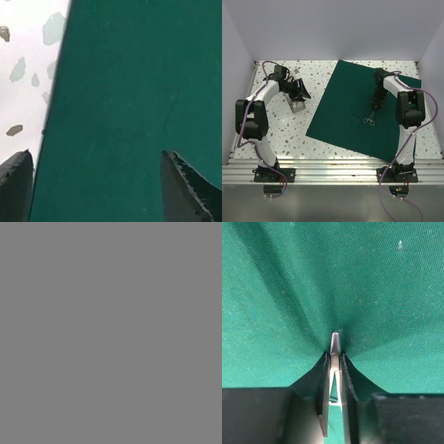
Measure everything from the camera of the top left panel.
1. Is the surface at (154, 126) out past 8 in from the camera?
Yes
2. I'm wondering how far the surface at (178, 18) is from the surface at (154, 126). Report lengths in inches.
3 in
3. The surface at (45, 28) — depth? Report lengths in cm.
22 cm
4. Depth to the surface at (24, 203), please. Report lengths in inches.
5 in
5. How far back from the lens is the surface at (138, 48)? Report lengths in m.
0.27 m
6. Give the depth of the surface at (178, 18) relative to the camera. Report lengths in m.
0.29 m
